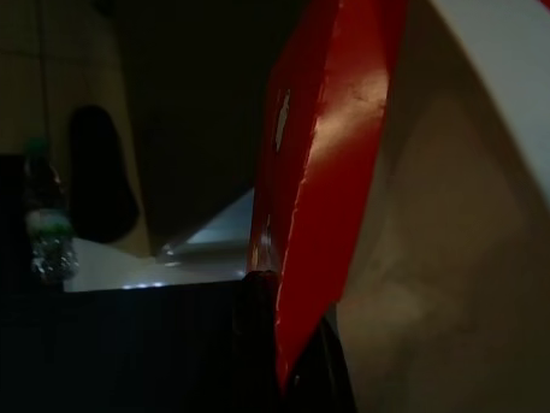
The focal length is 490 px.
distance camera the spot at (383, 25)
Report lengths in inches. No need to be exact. 3 in
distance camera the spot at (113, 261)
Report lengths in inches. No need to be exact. 27 in
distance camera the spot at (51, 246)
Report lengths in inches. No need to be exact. 24 in
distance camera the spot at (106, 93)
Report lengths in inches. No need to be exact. 30 in
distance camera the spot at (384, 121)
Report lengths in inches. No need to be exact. 3 in
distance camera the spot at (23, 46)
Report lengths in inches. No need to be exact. 28 in
